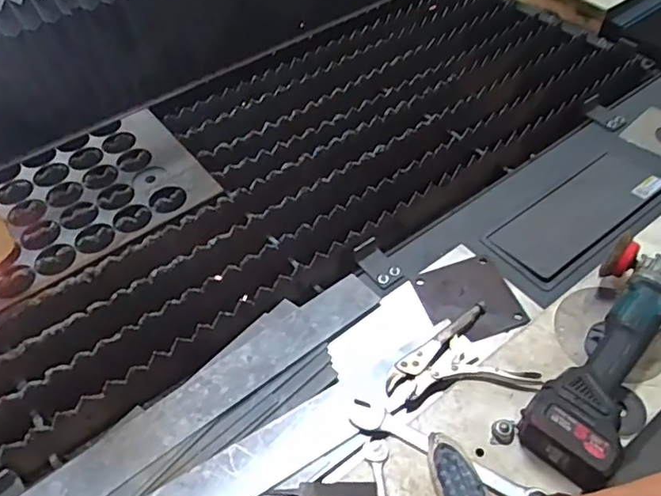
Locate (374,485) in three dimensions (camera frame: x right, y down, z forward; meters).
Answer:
(0.059, 0.313, 0.736)

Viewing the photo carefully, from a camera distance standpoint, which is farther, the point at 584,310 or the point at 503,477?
the point at 584,310

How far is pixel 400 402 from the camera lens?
808mm

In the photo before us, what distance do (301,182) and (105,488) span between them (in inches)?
25.75

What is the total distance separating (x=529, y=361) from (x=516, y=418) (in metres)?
0.092

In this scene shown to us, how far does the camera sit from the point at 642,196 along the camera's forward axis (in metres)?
1.004

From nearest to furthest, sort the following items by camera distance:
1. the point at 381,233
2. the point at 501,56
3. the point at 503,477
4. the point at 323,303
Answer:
the point at 503,477, the point at 323,303, the point at 381,233, the point at 501,56

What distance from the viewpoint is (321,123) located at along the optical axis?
49.67 inches

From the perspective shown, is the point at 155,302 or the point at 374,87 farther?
the point at 374,87

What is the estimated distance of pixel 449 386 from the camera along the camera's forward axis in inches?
32.07

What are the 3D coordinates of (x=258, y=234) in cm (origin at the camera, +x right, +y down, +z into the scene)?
(-14.1, -2.7, 109.5)

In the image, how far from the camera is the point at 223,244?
1063 mm

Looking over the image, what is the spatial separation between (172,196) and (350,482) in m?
0.677

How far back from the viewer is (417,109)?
1.268 meters

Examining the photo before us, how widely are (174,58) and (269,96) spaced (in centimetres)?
26.2

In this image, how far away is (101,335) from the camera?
97.8 cm

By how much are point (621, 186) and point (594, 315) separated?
317mm

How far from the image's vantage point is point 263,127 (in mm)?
1263

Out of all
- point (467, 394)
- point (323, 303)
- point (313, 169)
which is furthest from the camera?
point (313, 169)

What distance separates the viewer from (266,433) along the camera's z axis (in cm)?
79.3

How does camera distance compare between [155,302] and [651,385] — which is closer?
[651,385]

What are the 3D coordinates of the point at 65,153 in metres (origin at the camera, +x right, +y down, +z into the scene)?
(-0.585, -0.208, 1.232)

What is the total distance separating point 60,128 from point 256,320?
558 millimetres
